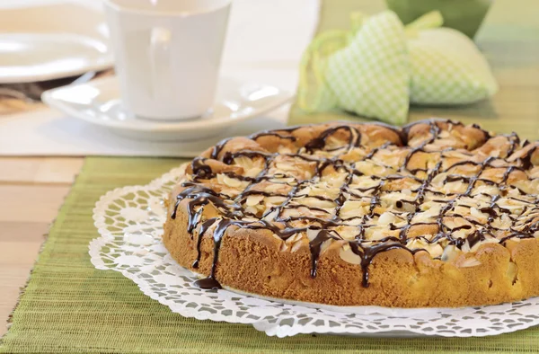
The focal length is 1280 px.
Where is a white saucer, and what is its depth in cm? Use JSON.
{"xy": [129, 126], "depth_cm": 83.7}
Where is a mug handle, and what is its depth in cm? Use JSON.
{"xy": [160, 62], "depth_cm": 83.3}
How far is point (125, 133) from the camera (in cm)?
85.7
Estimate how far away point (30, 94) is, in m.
0.934
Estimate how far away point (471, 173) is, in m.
0.725
